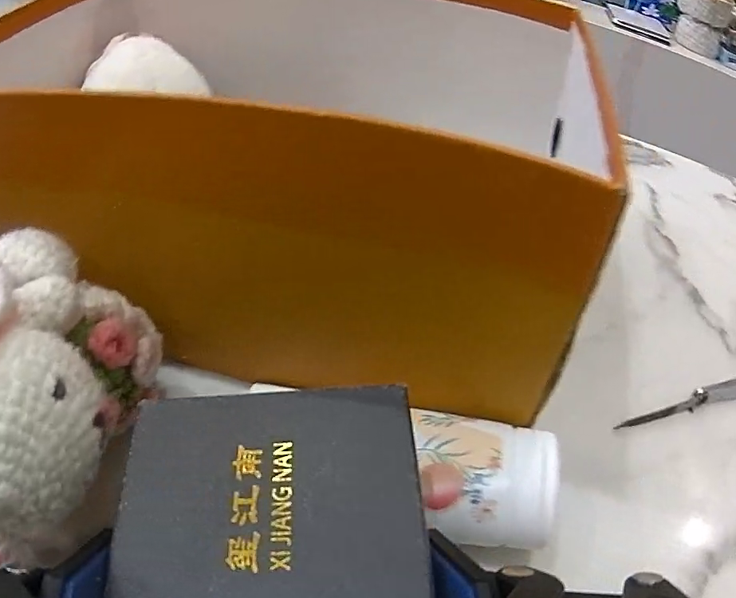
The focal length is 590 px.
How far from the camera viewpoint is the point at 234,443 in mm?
125

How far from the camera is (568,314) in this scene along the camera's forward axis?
0.17 metres

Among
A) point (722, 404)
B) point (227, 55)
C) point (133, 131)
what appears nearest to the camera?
point (133, 131)

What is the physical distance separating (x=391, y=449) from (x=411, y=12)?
27.6cm

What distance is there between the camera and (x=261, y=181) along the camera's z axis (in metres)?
0.17

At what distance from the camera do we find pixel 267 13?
0.34 m

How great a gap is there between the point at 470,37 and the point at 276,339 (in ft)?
0.72

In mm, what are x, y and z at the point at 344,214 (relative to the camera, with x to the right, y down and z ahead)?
(-6, -24, 166)

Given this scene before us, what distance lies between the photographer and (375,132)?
5.83 inches

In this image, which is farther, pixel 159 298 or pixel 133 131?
pixel 159 298

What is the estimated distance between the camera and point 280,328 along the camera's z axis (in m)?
0.20

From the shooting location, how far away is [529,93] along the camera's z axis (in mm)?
328

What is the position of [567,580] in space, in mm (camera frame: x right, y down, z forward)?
(72, 93, 181)

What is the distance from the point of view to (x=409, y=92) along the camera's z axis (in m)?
0.35

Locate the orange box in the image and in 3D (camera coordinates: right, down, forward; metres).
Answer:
[250, 260], at (-0.036, -0.013, 0.185)

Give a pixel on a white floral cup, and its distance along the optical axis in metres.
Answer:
(488, 479), 0.179 metres

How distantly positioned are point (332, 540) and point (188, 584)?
0.03 meters

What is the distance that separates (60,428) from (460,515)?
0.12 m

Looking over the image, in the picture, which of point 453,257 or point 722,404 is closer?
point 453,257
